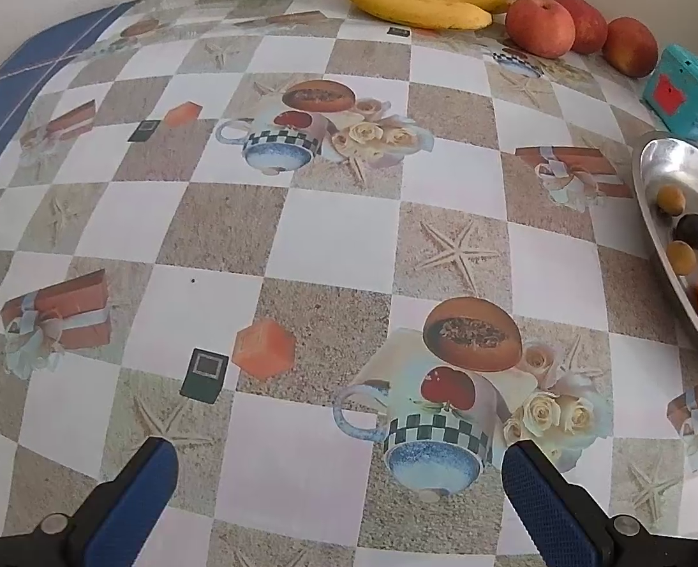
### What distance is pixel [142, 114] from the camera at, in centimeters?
26.6

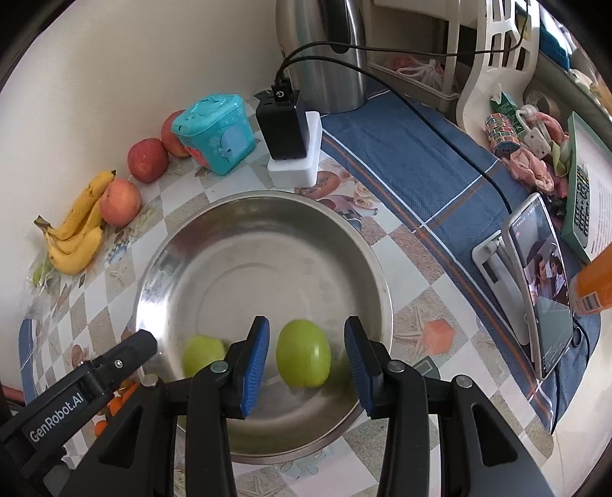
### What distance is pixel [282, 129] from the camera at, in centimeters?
18.9

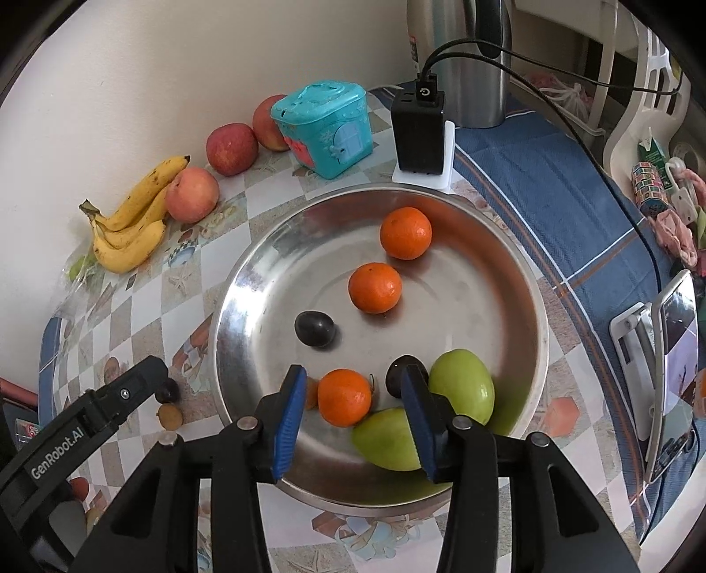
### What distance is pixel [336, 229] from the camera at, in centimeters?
22.4

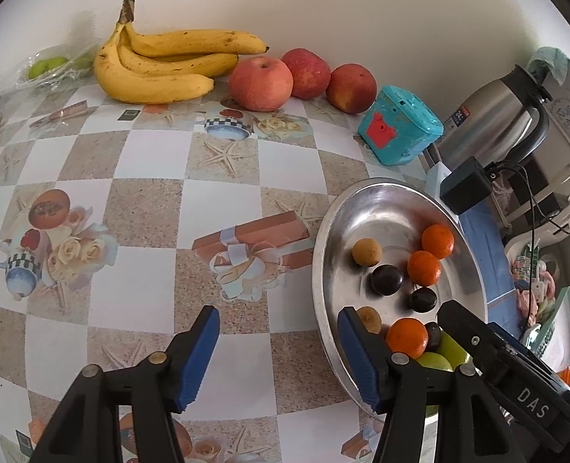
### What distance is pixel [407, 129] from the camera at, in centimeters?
24.0

